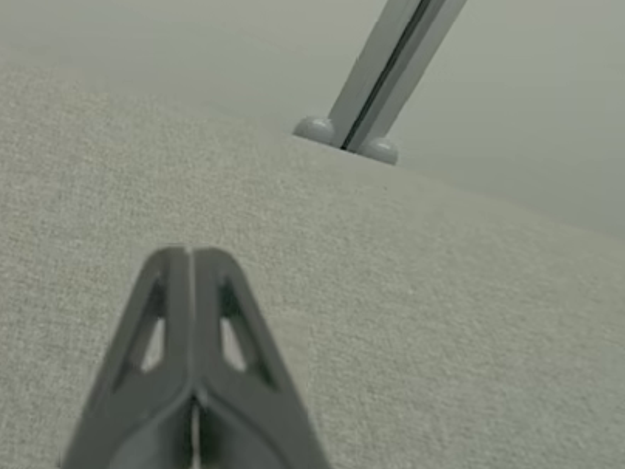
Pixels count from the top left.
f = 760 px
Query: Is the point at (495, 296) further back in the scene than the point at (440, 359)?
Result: yes
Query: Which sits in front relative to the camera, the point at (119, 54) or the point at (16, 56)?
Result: the point at (16, 56)
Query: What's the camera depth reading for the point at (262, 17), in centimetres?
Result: 70.9 centimetres
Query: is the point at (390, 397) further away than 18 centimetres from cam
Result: yes
